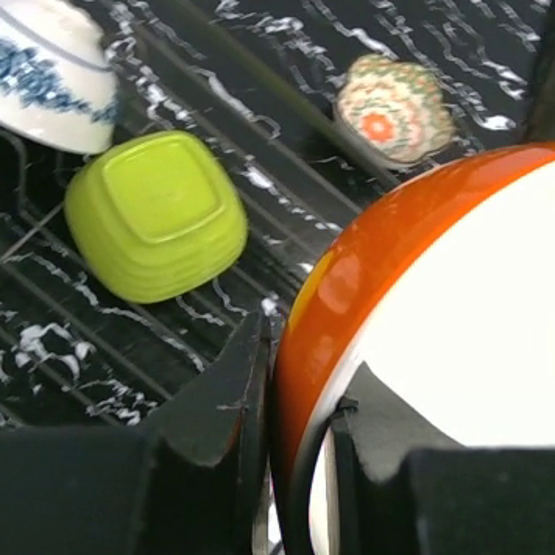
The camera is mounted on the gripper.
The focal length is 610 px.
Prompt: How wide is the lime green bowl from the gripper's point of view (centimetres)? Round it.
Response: 10

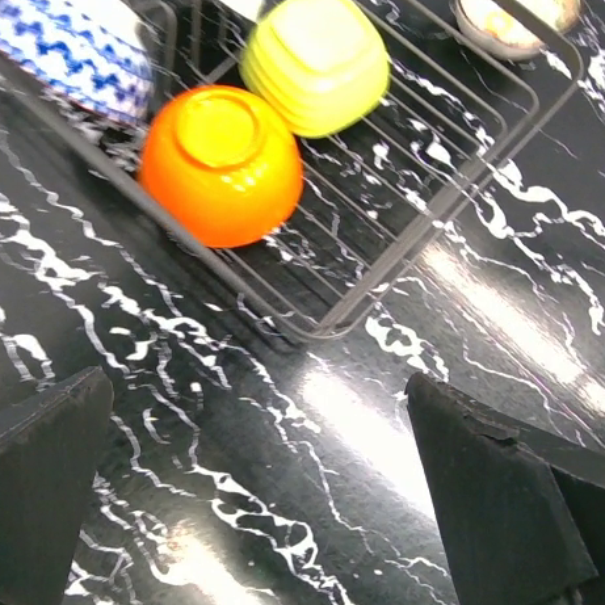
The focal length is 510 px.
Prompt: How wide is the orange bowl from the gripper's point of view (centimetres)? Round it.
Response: 11

